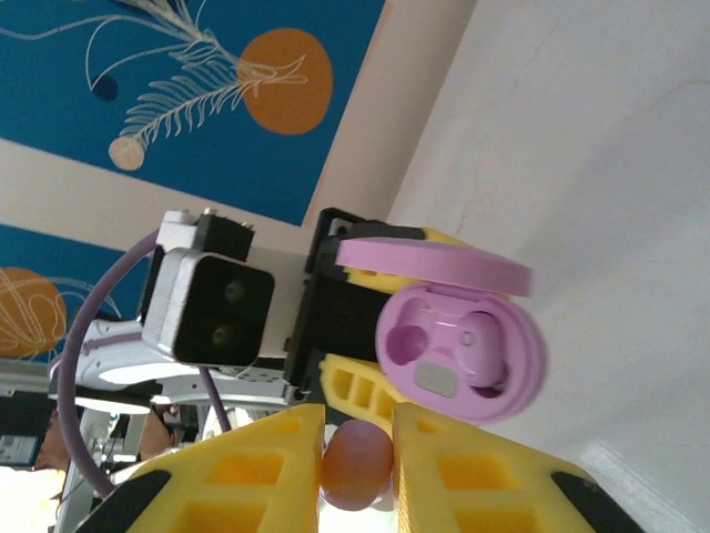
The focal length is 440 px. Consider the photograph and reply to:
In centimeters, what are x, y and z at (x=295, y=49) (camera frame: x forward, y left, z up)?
(69.2, 9.1, 34.6)

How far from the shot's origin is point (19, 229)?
2.135 ft

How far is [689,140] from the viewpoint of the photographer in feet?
1.242

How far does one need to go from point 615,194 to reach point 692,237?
0.086 meters

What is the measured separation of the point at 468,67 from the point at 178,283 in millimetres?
669

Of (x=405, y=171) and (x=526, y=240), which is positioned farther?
(x=405, y=171)

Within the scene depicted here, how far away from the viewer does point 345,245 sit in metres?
0.130

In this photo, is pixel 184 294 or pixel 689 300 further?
pixel 689 300

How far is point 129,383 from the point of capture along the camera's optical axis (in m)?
0.442

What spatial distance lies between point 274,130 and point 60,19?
0.317 meters

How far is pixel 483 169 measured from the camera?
1.984 feet

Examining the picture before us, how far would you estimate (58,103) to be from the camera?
2.000 feet

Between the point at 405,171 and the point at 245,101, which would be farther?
the point at 405,171

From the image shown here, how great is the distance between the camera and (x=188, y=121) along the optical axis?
67.7 cm

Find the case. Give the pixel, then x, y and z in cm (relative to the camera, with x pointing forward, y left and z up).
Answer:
(459, 350), at (12.8, -3.1, -2.5)

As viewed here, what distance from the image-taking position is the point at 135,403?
0.471 m

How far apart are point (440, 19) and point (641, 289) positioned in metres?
0.594

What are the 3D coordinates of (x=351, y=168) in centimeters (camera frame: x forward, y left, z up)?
(80.1, 0.3, 18.0)
